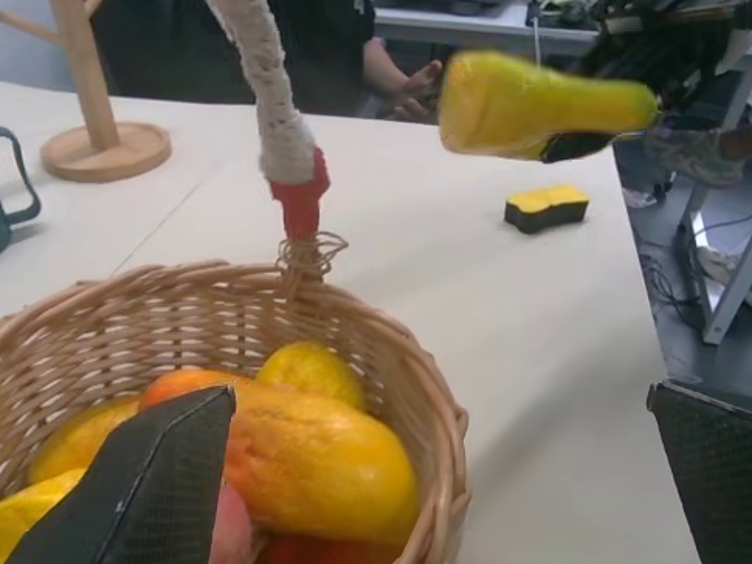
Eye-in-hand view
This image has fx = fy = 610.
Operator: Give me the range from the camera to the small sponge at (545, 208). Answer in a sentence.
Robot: The small sponge at (545, 208) is at a depth of 52.7cm.
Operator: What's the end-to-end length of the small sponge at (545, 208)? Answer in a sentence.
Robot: The longest visible dimension of the small sponge at (545, 208) is 7.6cm.
